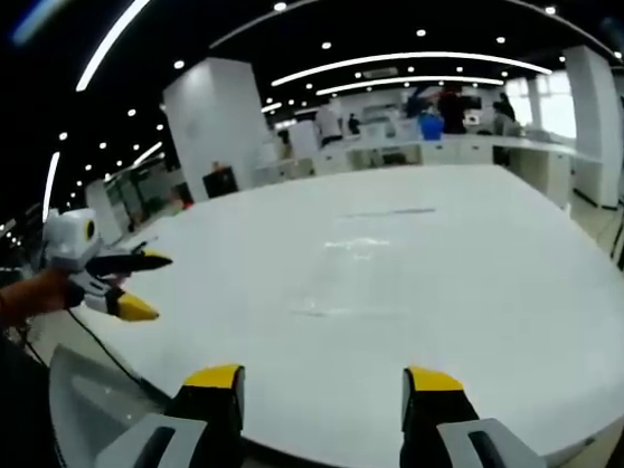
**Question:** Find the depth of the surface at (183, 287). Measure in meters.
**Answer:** approx. 0.533 m

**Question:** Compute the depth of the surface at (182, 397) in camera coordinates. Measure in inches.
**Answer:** approx. 2.6 in

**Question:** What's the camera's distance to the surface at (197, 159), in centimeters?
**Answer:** approx. 246.3 cm

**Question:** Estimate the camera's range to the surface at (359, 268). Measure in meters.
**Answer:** approx. 0.453 m

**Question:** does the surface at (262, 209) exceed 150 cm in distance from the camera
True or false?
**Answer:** false

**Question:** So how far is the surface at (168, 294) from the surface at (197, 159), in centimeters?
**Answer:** approx. 241.1 cm

